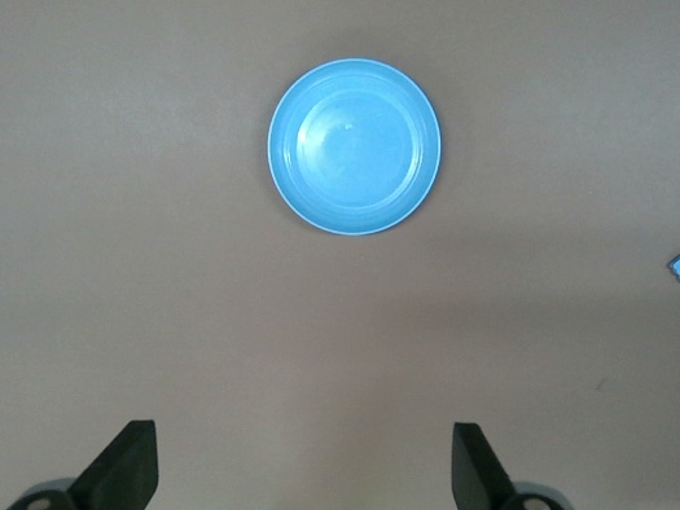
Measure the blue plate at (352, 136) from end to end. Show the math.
Physical size ≈ 20.0 cm
Opposite edges: (354, 58), (354, 234)
Size in pixels = 234 − 58 = 176 px
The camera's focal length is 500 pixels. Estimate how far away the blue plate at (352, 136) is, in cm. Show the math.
Distance from the camera = focal length × physical size ÷ size in pixels = 500 × 20.0 ÷ 176 = 56.8 cm
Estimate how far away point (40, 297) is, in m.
0.640
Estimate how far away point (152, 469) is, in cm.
14.8
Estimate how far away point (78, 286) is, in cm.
63.7
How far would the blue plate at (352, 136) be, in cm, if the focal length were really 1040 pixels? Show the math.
Distance from the camera = focal length × physical size ÷ size in pixels = 1040 × 20.0 ÷ 176 = 118.2 cm
